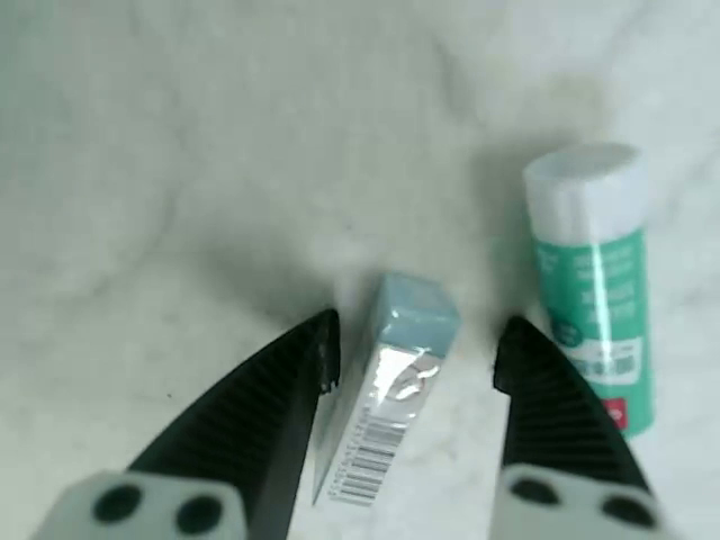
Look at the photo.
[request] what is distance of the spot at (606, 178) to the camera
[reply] I'd estimate 9.3 cm.
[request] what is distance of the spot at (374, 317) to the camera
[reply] I'd estimate 11.4 cm.
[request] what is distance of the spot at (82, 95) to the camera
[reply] I'd estimate 10.2 cm.
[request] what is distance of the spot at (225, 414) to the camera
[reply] I'd estimate 9.2 cm.
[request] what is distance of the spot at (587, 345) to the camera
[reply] I'd estimate 10.7 cm.
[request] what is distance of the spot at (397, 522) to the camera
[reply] I'd estimate 14.5 cm.
